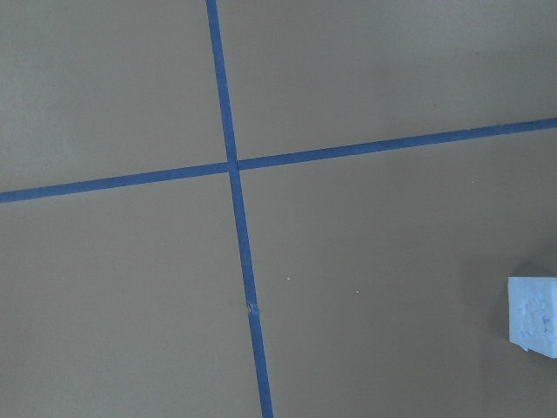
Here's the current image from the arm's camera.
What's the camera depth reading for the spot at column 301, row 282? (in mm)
386 mm
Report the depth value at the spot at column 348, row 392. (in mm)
376 mm
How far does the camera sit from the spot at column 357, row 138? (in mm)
401 mm
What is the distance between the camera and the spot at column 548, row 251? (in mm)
391 mm
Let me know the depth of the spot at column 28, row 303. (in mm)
381 mm
